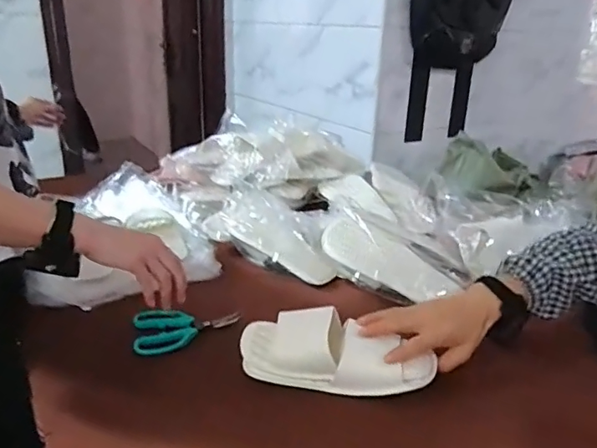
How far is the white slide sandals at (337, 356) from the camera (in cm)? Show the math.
Edges: (241, 335), (437, 366)
Actual size across the view ≈ 24.5 cm
Apparent size = √((437 - 241)² + (366 - 335)²) = 198 px
Focal length ≈ 510 px
Depth = focal length · actual size / apparent size = 510 · 24.5 / 198 = 63.1 cm
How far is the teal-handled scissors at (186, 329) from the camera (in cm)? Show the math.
Edges: (132, 320), (239, 320)
Actual size across the view ≈ 15.0 cm
Apparent size = 239 - 132 = 107 px
Depth = focal length · actual size / apparent size = 510 · 15.0 / 107 = 71.5 cm
